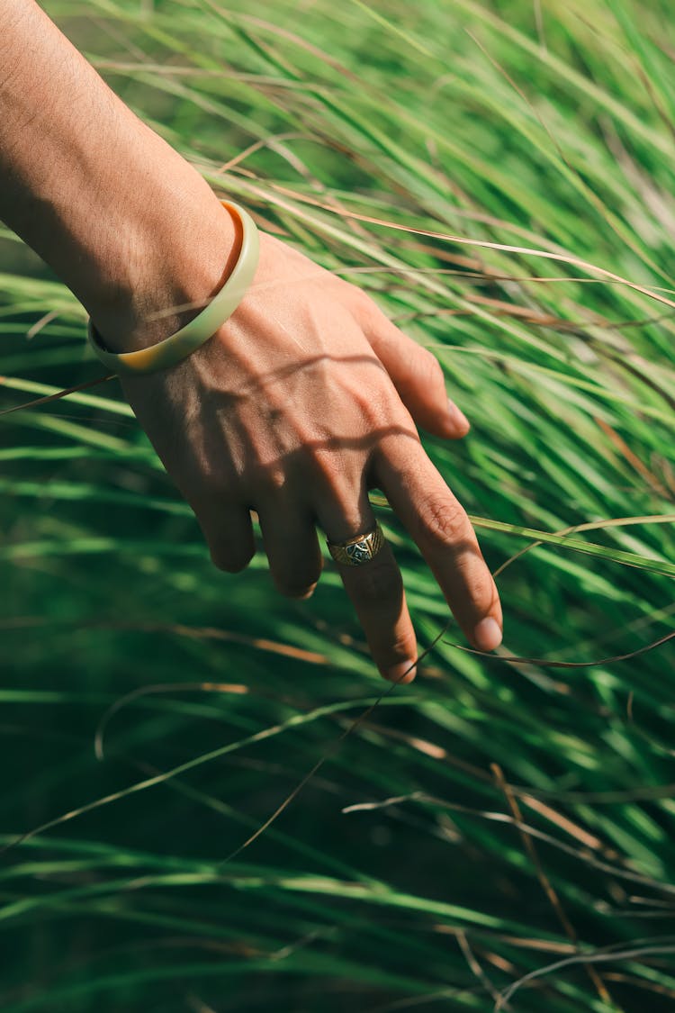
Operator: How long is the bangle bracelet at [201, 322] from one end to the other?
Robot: 6.3 cm
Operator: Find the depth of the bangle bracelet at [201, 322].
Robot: 45.6 cm
